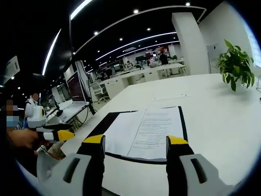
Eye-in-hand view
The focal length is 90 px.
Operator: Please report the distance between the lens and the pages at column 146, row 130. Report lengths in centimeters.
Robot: ~33.4 centimeters.
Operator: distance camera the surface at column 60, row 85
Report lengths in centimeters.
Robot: ~411.2 centimeters.
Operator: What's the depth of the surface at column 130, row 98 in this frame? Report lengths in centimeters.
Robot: ~74.8 centimeters.
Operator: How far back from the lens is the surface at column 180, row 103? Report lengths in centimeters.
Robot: ~44.9 centimeters.
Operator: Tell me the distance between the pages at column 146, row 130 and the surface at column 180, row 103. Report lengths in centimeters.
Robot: ~26.4 centimeters.
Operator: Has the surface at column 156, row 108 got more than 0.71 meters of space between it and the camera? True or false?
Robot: False.
